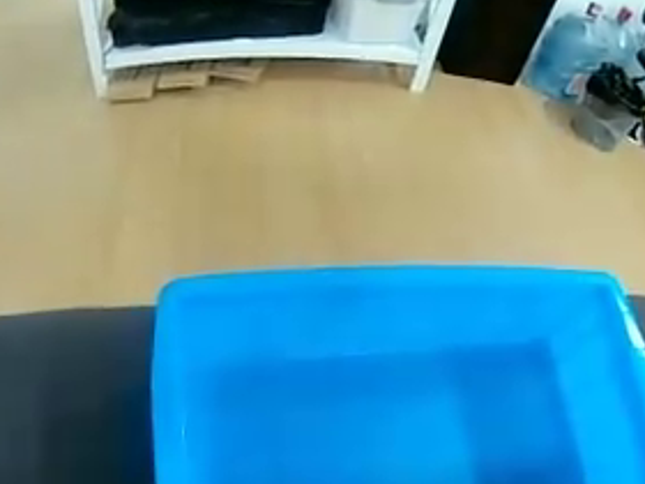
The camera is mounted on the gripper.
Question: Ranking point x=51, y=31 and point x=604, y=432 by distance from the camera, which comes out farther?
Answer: Point x=51, y=31

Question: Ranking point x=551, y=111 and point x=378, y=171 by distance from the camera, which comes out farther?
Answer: Point x=551, y=111

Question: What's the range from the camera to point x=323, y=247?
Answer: About 3.9 ft

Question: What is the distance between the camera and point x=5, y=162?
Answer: About 4.3 ft

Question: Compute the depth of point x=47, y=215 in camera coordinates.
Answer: About 3.9 ft

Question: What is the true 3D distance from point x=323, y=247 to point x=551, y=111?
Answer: About 3.9 ft

